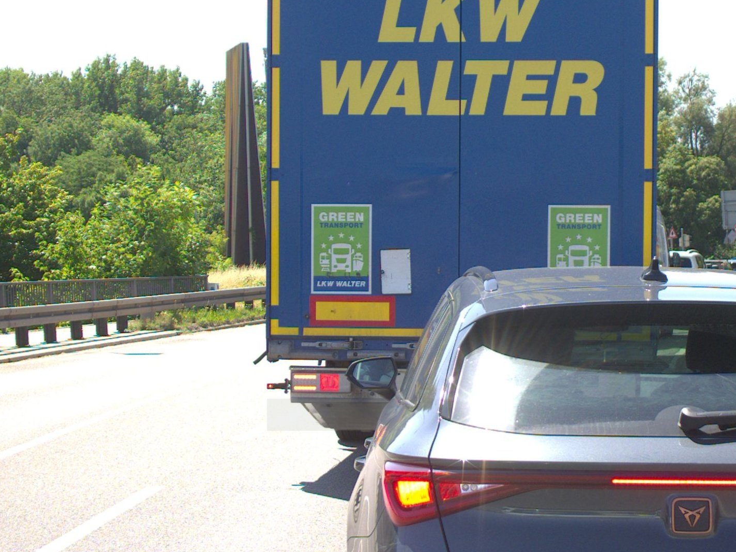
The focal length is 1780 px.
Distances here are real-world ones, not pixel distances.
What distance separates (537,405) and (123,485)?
25.1 feet

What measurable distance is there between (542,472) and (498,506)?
138mm

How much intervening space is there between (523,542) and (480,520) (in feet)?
0.38

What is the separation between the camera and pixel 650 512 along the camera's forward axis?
4.22 m

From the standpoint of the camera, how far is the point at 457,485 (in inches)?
169

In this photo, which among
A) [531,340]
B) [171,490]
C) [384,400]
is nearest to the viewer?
[531,340]

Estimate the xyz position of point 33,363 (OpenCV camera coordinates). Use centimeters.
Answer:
(-473, 123, 2523)

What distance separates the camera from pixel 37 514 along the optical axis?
10466 mm

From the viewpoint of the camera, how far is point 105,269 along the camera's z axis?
4282cm

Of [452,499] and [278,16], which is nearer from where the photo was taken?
[452,499]

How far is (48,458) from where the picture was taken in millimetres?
13346

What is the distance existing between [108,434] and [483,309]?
1049cm

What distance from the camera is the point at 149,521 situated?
33.3ft

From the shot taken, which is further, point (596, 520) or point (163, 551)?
point (163, 551)

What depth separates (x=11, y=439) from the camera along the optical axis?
14809 mm

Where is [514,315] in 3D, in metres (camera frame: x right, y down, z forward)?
(0.40, 0.11, 4.84)

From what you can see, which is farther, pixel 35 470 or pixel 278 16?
pixel 35 470

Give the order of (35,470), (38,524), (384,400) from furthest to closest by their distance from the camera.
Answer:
(35,470) → (38,524) → (384,400)

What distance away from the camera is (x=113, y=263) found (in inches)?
1688

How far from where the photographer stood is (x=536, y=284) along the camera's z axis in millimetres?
5795

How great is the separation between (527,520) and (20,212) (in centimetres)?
4239

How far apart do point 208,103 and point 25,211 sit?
35.0 m

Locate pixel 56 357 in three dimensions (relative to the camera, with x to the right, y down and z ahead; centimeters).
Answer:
(-464, 120, 2652)
